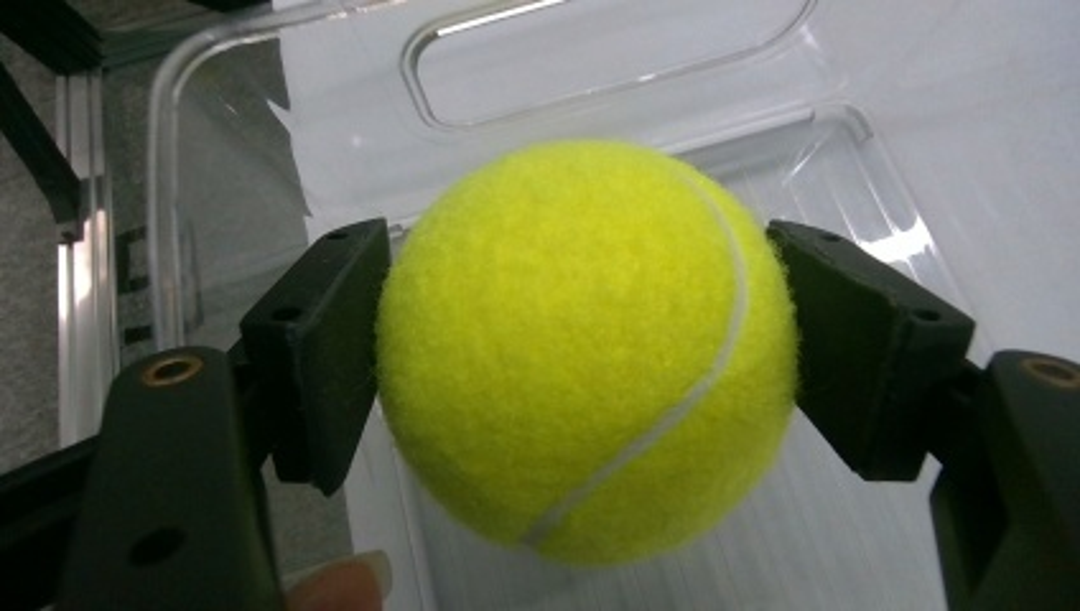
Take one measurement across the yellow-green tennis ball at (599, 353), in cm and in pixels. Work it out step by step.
True span ≈ 6.8 cm
Edge pixels: (378, 353), (793, 353)
Apparent span = 793 − 378 = 415 px
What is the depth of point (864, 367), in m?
0.081
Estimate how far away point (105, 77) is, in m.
1.061
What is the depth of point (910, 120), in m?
0.159
